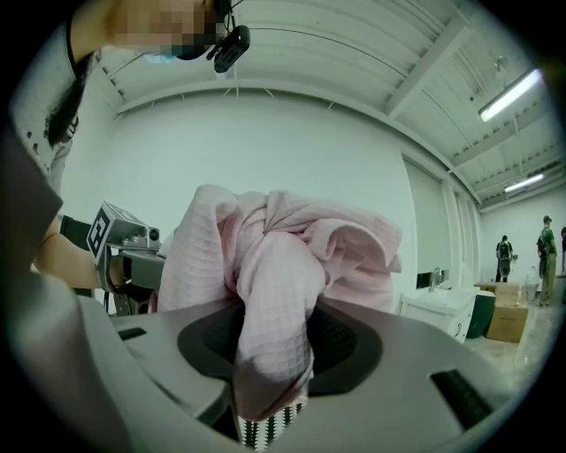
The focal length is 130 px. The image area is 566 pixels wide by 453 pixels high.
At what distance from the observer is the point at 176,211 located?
2.744 feet

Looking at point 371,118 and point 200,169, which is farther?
point 371,118

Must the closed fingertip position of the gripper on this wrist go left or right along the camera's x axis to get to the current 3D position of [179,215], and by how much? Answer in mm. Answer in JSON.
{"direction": "left", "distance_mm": 756}

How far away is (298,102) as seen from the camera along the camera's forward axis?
3.736 ft

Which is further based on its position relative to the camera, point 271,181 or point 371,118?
point 371,118

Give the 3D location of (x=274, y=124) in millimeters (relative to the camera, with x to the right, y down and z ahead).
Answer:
(-79, -935, 1050)

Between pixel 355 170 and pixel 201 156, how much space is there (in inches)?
51.83

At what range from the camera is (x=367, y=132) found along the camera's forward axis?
1148 millimetres

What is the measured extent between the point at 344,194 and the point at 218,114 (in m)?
1.44

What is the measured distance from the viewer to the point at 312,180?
967mm

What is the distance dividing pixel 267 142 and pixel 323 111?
77.6cm

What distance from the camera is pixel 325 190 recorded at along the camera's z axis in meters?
0.96

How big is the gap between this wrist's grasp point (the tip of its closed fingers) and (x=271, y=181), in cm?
92.0

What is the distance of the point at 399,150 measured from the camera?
117.1 centimetres

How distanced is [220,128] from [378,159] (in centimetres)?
155.6

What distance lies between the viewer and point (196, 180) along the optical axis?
899mm

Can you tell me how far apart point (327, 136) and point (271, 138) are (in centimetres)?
52.4

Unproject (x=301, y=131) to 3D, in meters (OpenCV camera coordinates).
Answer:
(0.161, -0.858, 1.055)

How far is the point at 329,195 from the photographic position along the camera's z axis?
95.3 centimetres

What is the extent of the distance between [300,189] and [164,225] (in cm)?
105.2

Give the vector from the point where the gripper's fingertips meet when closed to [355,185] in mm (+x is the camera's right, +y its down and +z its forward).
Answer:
(608, -392, 895)

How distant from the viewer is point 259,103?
43.29 inches

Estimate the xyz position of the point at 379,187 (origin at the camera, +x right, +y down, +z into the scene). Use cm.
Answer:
(87.1, -35.4, 102.9)
